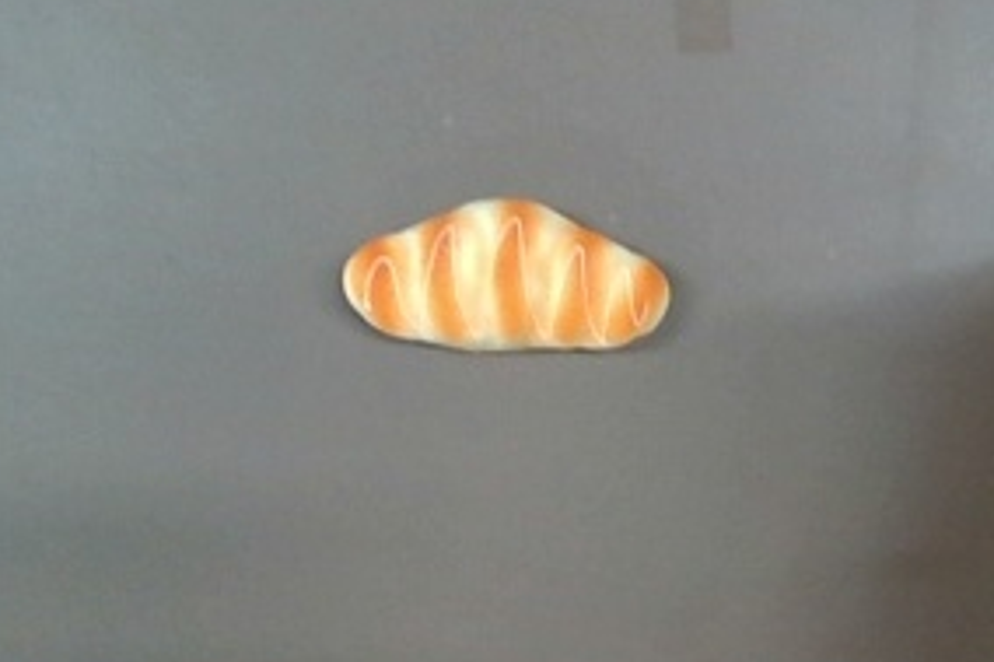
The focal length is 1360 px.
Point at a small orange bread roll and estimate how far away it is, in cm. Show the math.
Pixel: (495, 271)
Endpoints: (344, 274), (663, 274)
Apparent span = 663 - 344 = 319 px
Physical span ≈ 13.2 cm
Depth = focal length · physical span / apparent span = 1360 · 13.2 / 319 = 56.3 cm
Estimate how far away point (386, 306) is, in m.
0.56
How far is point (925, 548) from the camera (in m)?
0.61
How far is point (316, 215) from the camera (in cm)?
58.6
